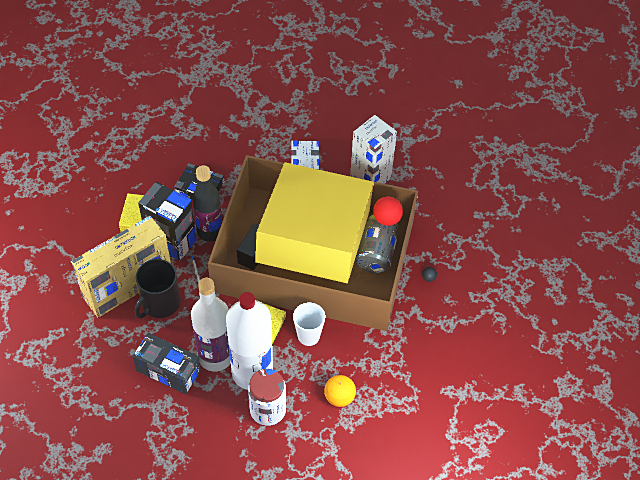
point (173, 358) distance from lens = 2.25 meters
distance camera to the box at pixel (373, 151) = 2.43 meters
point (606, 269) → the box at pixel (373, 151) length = 0.60 meters
